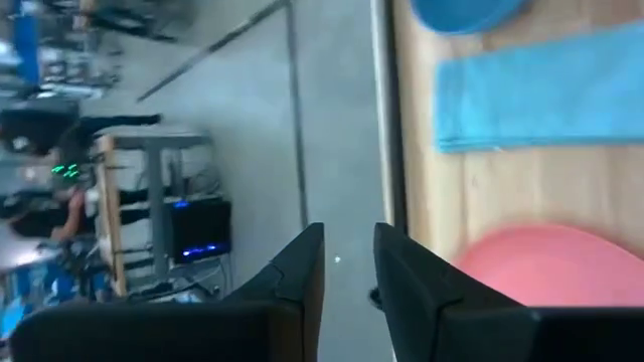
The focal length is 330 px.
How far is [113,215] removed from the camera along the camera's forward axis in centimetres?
261.8

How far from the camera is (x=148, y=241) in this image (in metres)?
3.188

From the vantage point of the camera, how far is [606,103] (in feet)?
1.068

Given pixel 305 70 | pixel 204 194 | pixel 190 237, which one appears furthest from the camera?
pixel 204 194

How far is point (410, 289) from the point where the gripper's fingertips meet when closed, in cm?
3.7

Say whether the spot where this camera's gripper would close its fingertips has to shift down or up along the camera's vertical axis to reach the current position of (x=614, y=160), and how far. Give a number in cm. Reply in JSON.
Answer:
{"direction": "up", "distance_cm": 4.3}

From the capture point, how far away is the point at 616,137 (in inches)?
12.63

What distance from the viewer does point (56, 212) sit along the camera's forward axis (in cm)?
277.0

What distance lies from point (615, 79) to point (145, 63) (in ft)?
16.169

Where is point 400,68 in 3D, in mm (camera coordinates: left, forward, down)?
(-120, 506, -179)

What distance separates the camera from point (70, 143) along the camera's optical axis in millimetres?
2705

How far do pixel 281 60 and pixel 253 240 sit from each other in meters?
1.387

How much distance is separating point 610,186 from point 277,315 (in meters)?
0.423

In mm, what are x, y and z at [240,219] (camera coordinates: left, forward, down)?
(702, 2747, 303)

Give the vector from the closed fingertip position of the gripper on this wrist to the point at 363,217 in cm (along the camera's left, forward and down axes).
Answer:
(-20.0, 163.1, 16.2)

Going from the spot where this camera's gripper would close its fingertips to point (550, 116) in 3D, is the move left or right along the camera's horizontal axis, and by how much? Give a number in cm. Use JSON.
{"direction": "right", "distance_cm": 24.4}

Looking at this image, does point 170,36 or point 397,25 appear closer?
point 397,25

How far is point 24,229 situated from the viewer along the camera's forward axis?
8.748 feet

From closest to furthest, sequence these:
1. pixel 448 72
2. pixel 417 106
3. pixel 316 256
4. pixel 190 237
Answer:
1. pixel 316 256
2. pixel 448 72
3. pixel 417 106
4. pixel 190 237

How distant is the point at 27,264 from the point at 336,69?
328.0 cm

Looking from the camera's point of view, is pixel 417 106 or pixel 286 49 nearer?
pixel 417 106

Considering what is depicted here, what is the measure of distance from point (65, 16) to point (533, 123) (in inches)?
155.49

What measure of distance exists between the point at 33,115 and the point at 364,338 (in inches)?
128.65

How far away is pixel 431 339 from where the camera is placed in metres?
0.065

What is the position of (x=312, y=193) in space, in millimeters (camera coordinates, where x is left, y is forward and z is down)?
(74, 2040, 61)

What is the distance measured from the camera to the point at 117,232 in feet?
8.643

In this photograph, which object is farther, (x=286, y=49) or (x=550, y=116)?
(x=286, y=49)
